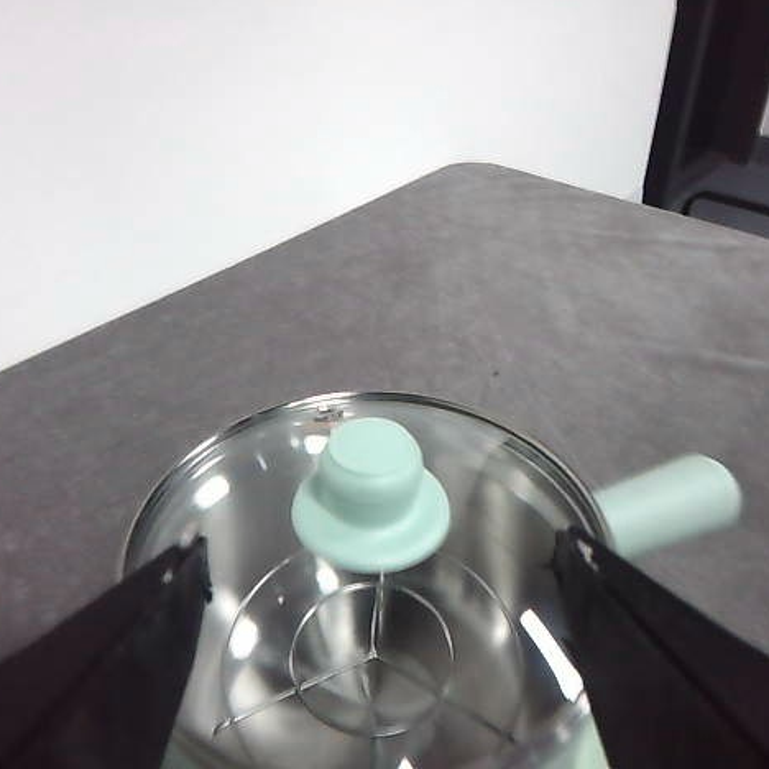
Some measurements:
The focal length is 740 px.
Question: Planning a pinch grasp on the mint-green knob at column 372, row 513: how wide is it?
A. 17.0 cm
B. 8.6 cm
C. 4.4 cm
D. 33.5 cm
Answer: C

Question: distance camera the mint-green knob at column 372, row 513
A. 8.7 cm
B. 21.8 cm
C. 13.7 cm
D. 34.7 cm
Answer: B

